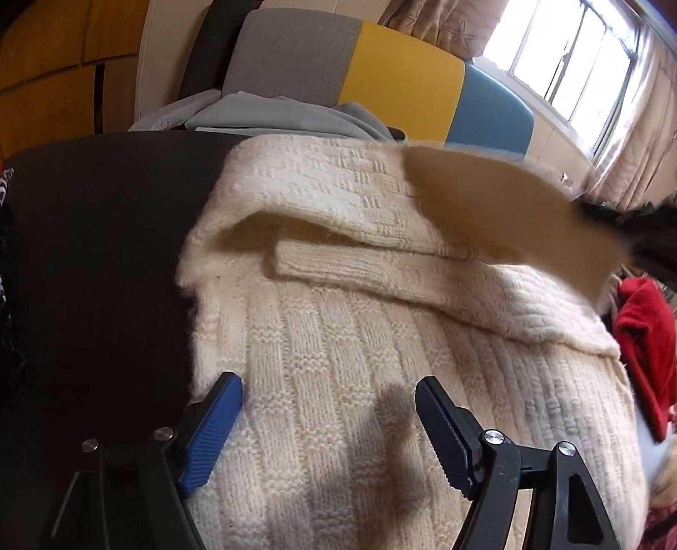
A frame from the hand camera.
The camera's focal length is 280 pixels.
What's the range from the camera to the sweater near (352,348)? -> 13.9 cm
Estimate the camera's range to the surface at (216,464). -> 8.1 cm
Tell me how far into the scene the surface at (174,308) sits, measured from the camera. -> 14.0 cm
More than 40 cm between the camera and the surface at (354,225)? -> no
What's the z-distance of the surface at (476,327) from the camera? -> 17.5 cm
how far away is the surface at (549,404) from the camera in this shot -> 14.1 cm
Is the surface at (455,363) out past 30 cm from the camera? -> no
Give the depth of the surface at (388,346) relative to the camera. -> 14.6 cm
